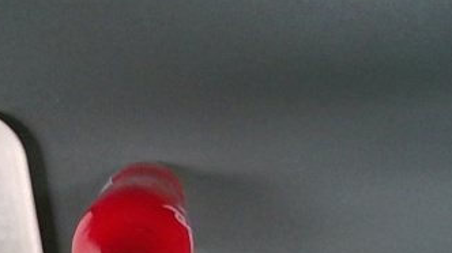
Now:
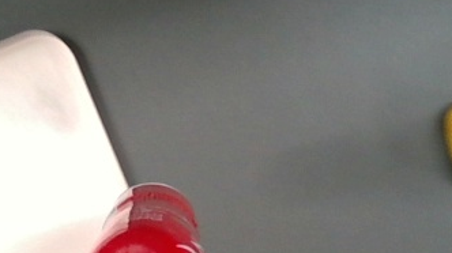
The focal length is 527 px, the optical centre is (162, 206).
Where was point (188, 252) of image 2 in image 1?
moved
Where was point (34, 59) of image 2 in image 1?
out of view
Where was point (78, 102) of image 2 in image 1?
[13, 215]
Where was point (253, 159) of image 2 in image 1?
out of view
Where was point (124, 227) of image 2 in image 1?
moved
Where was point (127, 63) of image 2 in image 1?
[100, 177]
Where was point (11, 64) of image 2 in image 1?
out of view
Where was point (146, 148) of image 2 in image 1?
out of view
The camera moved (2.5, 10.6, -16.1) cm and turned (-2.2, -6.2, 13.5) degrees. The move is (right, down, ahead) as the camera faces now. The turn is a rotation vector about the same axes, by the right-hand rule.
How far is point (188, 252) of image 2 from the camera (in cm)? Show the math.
Match in image 1: it moved, so can't triangulate
Depth: about 18.6 cm
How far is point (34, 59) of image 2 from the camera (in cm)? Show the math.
Match in image 1: out of view, so can't triangulate
Depth: about 47.8 cm
